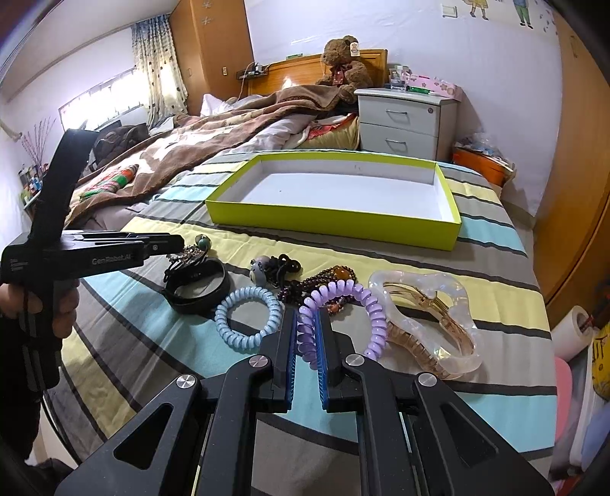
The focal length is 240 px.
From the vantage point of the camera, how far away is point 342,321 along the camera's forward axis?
16.3 centimetres

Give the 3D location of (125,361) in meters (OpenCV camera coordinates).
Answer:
(-0.155, 0.092, 0.145)

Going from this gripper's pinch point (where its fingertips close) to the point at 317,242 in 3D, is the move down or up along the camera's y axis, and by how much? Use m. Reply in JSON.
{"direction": "up", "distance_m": 0.050}

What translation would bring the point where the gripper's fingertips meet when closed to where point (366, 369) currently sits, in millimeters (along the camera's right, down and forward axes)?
(20, 1, -59)

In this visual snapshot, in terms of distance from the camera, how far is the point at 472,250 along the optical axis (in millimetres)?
191

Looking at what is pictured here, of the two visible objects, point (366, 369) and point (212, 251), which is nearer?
point (366, 369)

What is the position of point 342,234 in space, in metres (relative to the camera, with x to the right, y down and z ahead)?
(0.038, -0.021, 0.225)

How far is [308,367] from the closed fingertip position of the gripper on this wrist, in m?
0.04

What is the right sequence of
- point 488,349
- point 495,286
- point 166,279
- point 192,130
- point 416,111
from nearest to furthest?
point 488,349
point 495,286
point 166,279
point 416,111
point 192,130

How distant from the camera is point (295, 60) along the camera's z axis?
134.1 centimetres

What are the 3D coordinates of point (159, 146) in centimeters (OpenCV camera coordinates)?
(-75.6, -58.0, 97.0)

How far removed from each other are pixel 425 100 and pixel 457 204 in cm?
73.9

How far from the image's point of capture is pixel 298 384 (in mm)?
132

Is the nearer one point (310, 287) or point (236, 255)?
point (310, 287)

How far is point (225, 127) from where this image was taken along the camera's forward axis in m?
1.12

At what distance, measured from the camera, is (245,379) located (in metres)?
0.07

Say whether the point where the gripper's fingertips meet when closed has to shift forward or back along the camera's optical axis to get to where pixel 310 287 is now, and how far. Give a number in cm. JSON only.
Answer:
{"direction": "forward", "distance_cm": 4.9}

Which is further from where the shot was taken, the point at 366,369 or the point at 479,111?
the point at 479,111

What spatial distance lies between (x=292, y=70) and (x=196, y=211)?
1804 millimetres

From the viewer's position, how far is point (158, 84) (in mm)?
1697

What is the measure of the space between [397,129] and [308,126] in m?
0.39

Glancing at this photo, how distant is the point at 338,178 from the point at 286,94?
1046mm

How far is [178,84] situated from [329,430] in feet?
9.90

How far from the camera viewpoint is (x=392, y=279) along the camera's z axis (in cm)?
14.2

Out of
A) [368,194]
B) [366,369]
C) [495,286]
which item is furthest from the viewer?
[368,194]

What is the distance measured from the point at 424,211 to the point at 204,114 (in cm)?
211.2

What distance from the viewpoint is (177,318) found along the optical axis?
178mm
